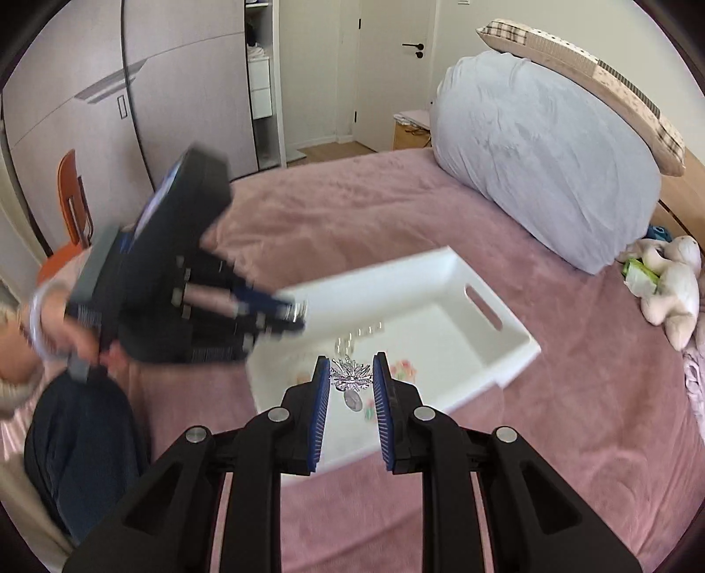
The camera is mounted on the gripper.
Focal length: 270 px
How far is point [301, 75] from where the picture was taken?
Options: 164.0 centimetres | 94.5 centimetres | 54.4 centimetres

164.0 centimetres

Roughly how far is point [301, 75] from point [245, 113] in the actual scene?
Options: 123.3 centimetres | 281.3 centimetres | 81.6 centimetres | 186.2 centimetres

81.6 centimetres

For this image, determine the depth of point [276, 78].
Options: 118.1 centimetres | 57.5 centimetres

118.1 centimetres

Tell me which of point [528, 289] and point [245, 113] is more distant from the lens.
Options: point [528, 289] | point [245, 113]

point [245, 113]

Roughly how far is point [296, 361] from point [473, 76] in the actual scene?
Options: 67.9 centimetres | 43.7 centimetres

67.9 centimetres

From the camera, how far is point [473, 76]?
Options: 25.7 centimetres | 42.0 centimetres

42.0 centimetres

nearer the camera? point [433, 463] or point [296, 361]
Options: point [296, 361] | point [433, 463]

point [433, 463]

